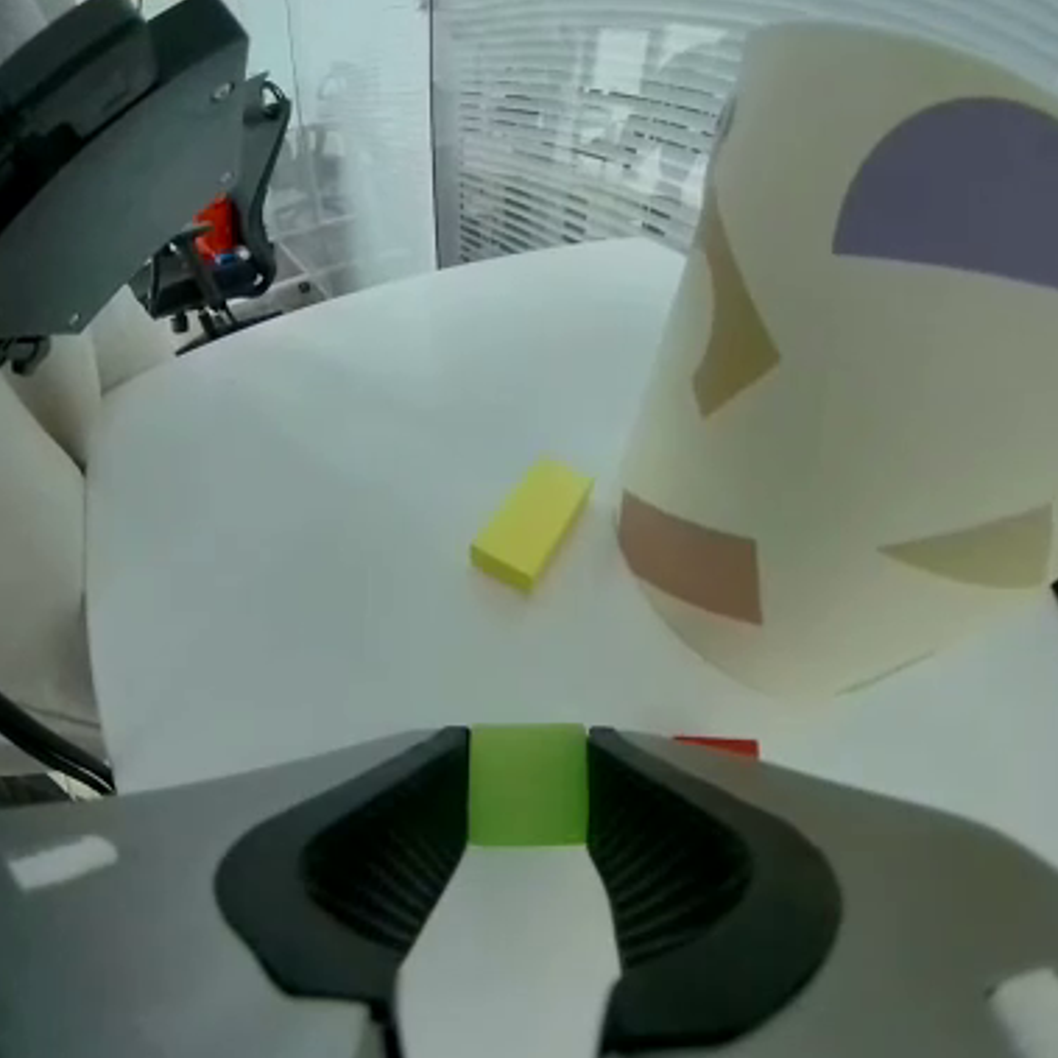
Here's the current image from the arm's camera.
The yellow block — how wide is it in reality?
It measures about 3.0 cm.
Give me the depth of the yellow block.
Maybe 17.5 cm.
